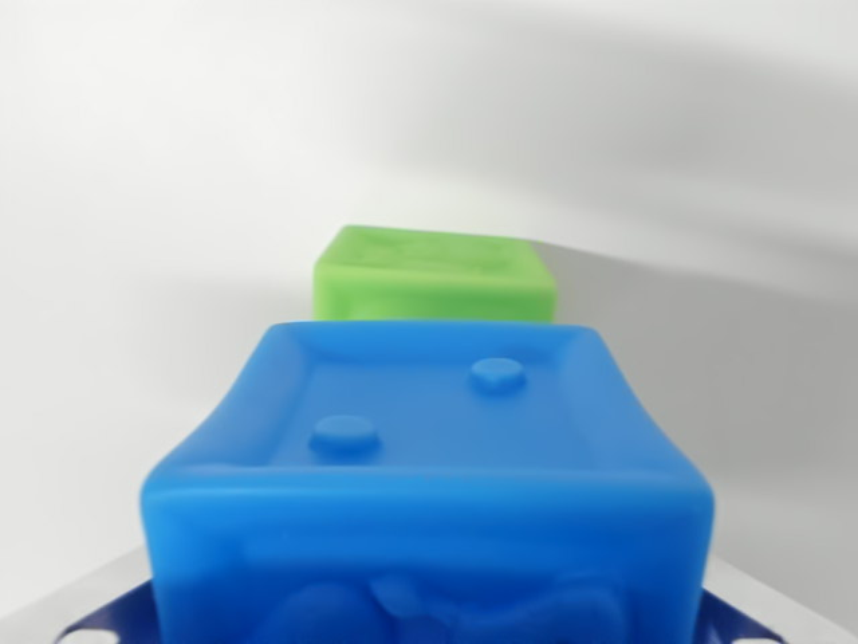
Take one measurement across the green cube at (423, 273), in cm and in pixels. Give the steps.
Actual span ≈ 5.2 cm
Endpoints: (315, 272), (551, 275)
Span in pixels = √((551 − 315)² + (275 − 272)²) = 236 px
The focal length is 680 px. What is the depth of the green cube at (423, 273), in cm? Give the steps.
Distance from the camera = focal length × actual span / span in pixels = 680 × 5.2 / 236 = 15.0 cm
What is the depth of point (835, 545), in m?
0.216
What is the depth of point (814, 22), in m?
0.174
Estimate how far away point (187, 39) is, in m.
0.177
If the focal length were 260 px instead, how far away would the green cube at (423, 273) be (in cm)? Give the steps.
Distance from the camera = focal length × actual span / span in pixels = 260 × 5.2 / 236 = 5.7 cm
